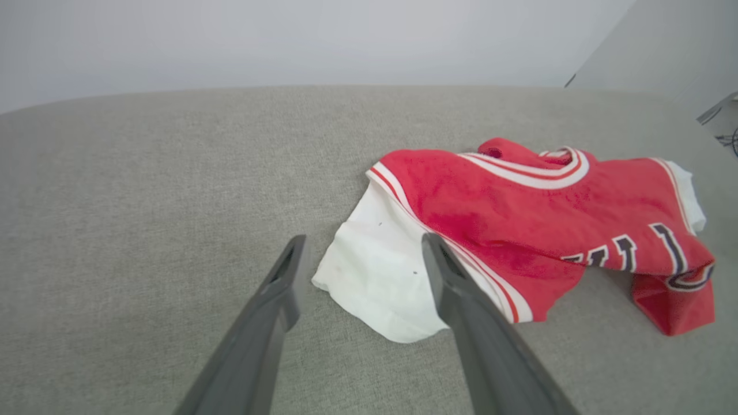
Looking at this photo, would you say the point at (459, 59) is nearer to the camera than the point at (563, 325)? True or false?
false
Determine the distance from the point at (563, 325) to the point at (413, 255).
around 13.1 centimetres
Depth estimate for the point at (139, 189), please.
around 22.6 centimetres
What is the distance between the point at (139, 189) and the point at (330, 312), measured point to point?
around 18.4 centimetres
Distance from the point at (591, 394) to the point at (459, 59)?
around 51.2 centimetres
